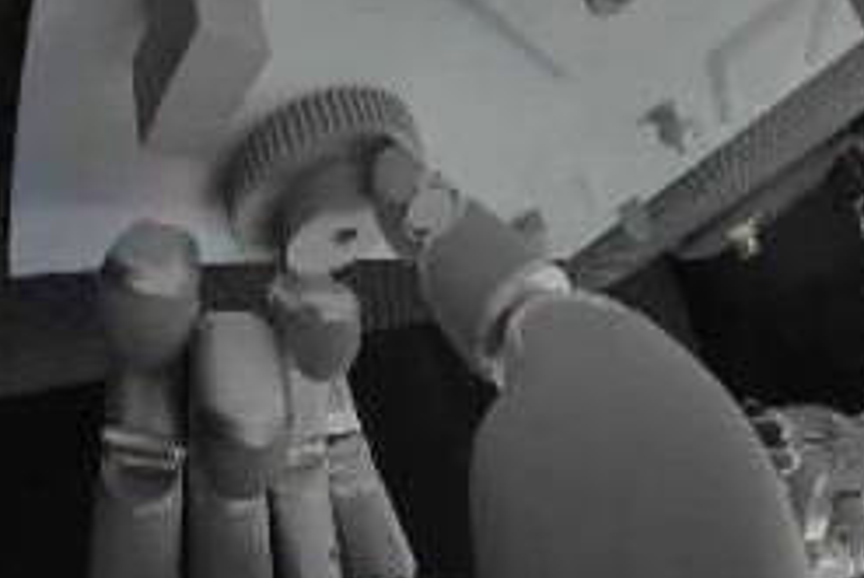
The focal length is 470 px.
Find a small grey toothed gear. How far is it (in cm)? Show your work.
Location: (344, 120)
Opposite edges: (227, 209), (394, 99)
Size in pixels = sqrt((394 - 227)^2 + (209 - 99)^2) = 200 px
Real size: about 4.7 cm
Distance from the camera = focal length * real size / size in pixels = 470 * 4.7 / 200 = 11.0 cm
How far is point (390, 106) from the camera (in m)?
0.116
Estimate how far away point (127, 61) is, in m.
0.073
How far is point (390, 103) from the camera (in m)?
0.117
